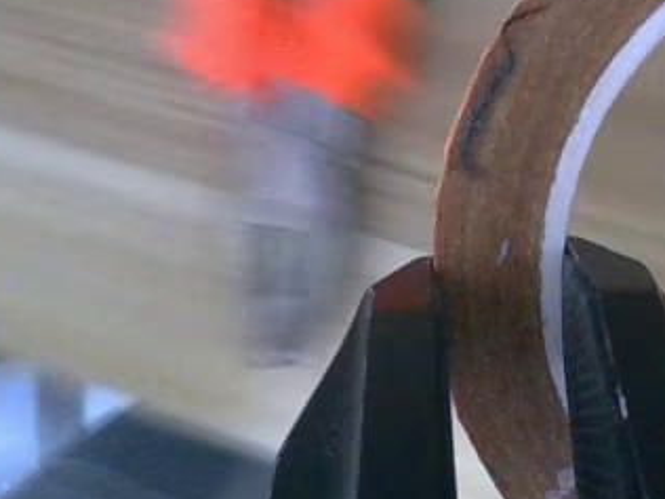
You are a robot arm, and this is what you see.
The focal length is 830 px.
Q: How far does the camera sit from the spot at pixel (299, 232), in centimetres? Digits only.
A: 17.1
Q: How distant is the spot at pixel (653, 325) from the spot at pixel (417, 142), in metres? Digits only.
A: 0.088
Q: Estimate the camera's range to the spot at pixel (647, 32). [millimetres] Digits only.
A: 87
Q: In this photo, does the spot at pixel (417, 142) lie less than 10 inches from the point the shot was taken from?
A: yes
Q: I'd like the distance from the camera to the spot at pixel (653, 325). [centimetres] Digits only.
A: 7.8
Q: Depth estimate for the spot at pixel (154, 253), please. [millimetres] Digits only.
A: 183
